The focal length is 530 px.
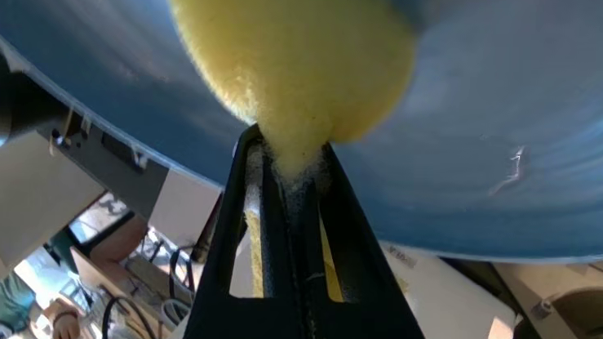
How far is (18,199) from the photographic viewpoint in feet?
5.085

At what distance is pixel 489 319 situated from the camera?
0.362 m

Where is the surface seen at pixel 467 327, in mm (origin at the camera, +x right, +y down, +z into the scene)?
(105, 101, 353)

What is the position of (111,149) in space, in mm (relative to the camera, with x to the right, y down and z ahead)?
(-178, -18, 472)

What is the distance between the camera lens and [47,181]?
165.0 centimetres

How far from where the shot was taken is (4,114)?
0.393 meters

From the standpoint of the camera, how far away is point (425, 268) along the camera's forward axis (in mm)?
369

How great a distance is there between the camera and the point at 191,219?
0.457 metres

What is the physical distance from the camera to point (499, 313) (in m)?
0.368

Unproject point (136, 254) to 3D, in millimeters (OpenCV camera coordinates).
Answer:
(-641, 330, 1979)

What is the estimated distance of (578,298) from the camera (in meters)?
1.078

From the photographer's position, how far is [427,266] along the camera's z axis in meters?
0.370
